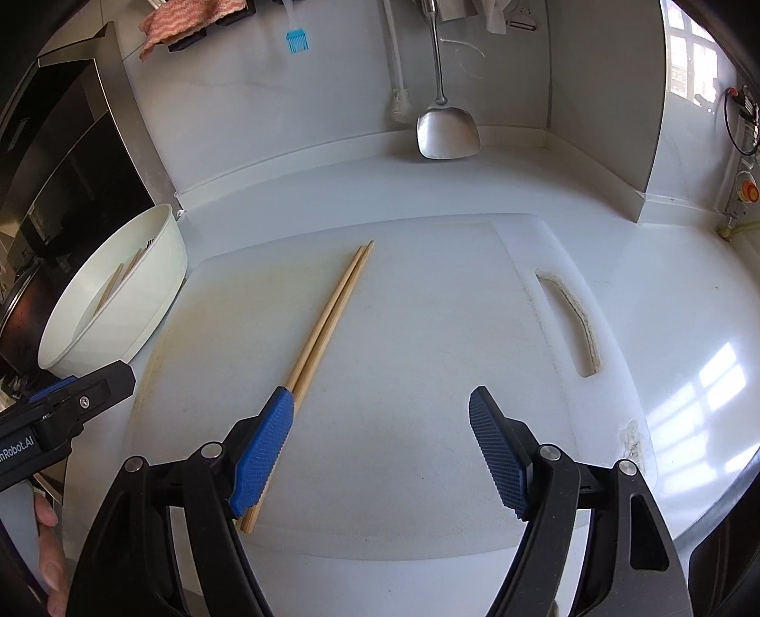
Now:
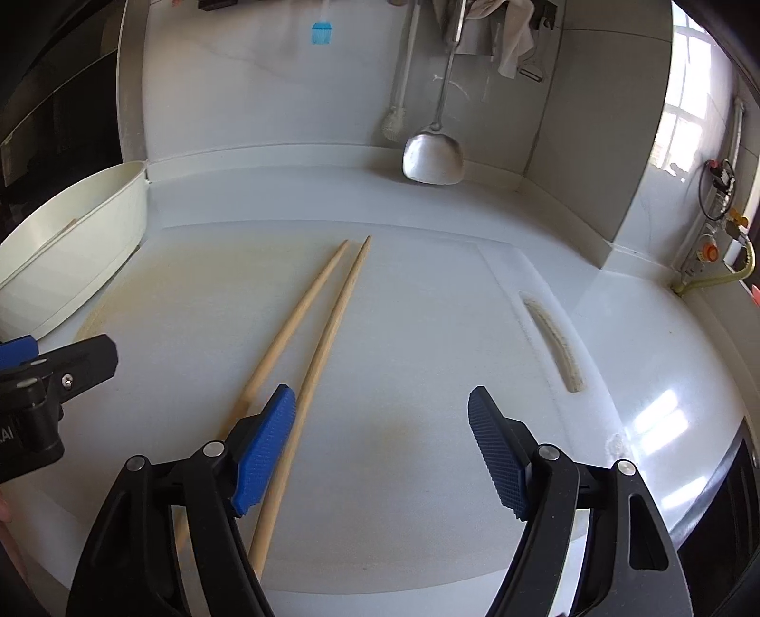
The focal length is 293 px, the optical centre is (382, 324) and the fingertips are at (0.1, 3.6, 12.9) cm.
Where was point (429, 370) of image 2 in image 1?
[435, 368]
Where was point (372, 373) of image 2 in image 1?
[382, 376]
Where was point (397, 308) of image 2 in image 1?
[408, 308]
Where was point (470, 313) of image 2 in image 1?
[481, 303]
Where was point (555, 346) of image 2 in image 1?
[577, 322]
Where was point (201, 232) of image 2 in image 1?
[236, 259]
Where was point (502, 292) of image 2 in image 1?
[516, 272]
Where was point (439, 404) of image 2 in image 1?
[442, 401]
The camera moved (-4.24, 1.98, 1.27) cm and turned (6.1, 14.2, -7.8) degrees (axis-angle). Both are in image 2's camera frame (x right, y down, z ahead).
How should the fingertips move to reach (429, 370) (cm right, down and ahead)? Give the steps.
Match in image 1: (435, 368)
Lens distortion: small
With the camera's turn undone = (435, 368) rotated by (-6.1, -14.2, 7.8) degrees = (354, 402)
Disparity in x = 354 − 429 = -75 px
Pixels from centre = 354 − 382 = -28 px
Depth = (focal length × move right − pixels from centre × move ahead) ÷ disparity = (293 × (-4.24) − (-28) × 1.27) ÷ (-75) = (-1242.32 − (-35.56)) ÷ (-75) = -1206.76 ÷ (-75) = 16.1 cm
Right of the camera = (x − centre x) × depth ÷ focal length = (429 − 382) × 16.1 ÷ 293 = 2.6 cm
Down from the camera = (y − centre y) × depth ÷ focal length = (370 − 324) × 16.1 ÷ 293 = 2.5 cm
From the fingertips = (right, down, depth) − fingertips = (2.6, 2.5, 16.1) − (0.1, 3.6, 12.9) = (2.5, -1.1, 3.2) cm
Between the fingers? no
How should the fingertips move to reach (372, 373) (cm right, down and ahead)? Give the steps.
Match in image 1: (382, 376)
Lens distortion: small
With the camera's turn undone = (382, 376) rotated by (-6.1, -14.2, 7.8) degrees = (297, 406)
Disparity in x = 297 − 372 = -75 px
Pixels from centre = 297 − 382 = -85 px
Depth = (focal length × move right − pixels from centre × move ahead) ÷ disparity = (293 × (-4.24) − (-85) × 1.27) ÷ (-75) = (-1242.32 − (-107.95)) ÷ (-75) = -1134.37 ÷ (-75) = 15.1 cm
Right of the camera = (x − centre x) × depth ÷ focal length = (372 − 382) × 15.1 ÷ 293 = -0.5 cm
Down from the camera = (y − centre y) × depth ÷ focal length = (373 − 324) × 15.1 ÷ 293 = 2.5 cm
From the fingertips = (right, down, depth) − fingertips = (-0.5, 2.5, 15.1) − (0.1, 3.6, 12.9) = (-0.6, -1.1, 2.2) cm
Between the fingers? no
